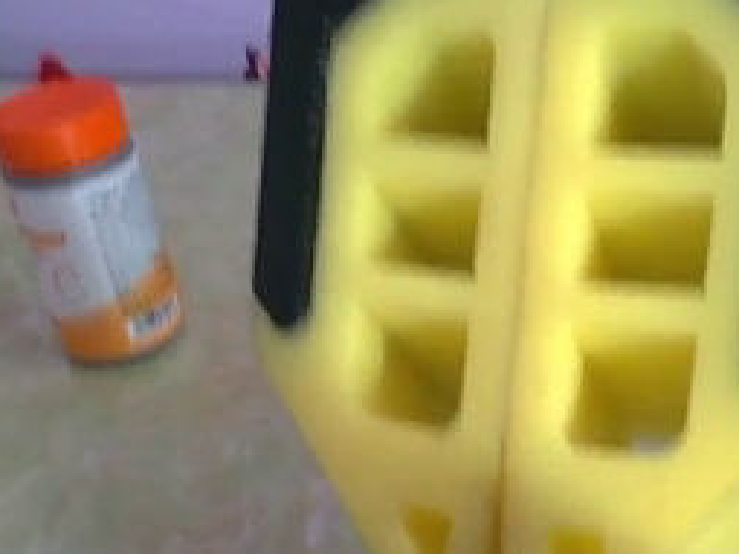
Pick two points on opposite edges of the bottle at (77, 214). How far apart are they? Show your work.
True size ≈ 5.0 cm
Edge pixels: (24, 232), (148, 191)
Apparent size = sqrt((148 - 24)^2 + (232 - 191)^2) = 131 px
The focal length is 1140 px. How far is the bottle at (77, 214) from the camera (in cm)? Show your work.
Depth = focal length * true size / apparent size = 1140 * 5.0 / 131 = 43.5 cm
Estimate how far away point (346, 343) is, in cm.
9.9
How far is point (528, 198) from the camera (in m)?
0.093
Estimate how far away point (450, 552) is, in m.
0.096
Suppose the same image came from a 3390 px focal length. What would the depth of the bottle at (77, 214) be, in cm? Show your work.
Depth = focal length * true size / apparent size = 3390 * 5.0 / 131 = 129.4 cm
